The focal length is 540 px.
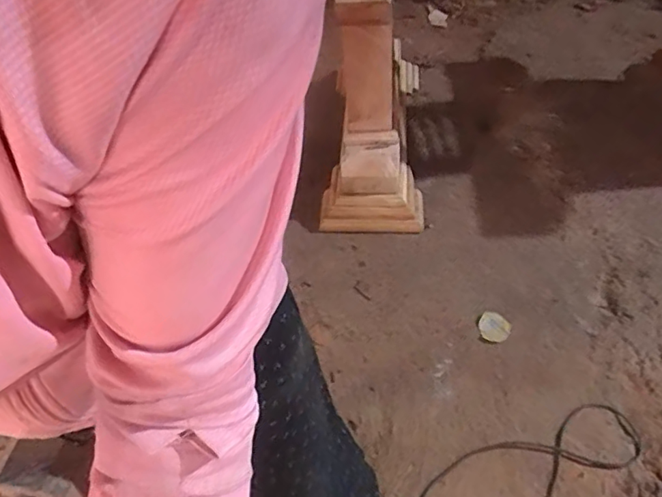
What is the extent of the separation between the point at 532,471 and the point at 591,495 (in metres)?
0.116

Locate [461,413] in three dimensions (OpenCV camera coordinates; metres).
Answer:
(0.294, 0.371, 1.212)

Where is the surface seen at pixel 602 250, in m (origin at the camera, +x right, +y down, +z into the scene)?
(0.738, 0.005, 1.461)

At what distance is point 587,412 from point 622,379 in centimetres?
12.7

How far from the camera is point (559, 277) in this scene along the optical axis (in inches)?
55.13

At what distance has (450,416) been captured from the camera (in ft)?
3.975

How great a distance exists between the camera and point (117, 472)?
29.8 cm

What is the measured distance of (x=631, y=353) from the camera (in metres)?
1.274

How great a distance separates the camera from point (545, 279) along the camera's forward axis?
140.3 centimetres

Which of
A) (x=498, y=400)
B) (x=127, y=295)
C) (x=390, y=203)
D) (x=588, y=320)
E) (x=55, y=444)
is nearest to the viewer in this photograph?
(x=127, y=295)

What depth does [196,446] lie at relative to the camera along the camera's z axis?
0.946 feet

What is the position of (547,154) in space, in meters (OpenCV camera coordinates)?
(0.658, -0.286, 1.641)

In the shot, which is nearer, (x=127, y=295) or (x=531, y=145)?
(x=127, y=295)

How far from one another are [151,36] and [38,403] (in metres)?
0.299

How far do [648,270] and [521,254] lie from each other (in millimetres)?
327

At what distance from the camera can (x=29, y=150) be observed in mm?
155

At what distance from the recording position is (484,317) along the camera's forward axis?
135.1 cm

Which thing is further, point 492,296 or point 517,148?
point 517,148

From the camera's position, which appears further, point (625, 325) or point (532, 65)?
point (532, 65)

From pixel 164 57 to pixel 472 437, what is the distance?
1.181 meters

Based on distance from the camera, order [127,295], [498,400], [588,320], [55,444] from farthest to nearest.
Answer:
[588,320], [498,400], [55,444], [127,295]

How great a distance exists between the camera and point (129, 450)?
0.294 metres
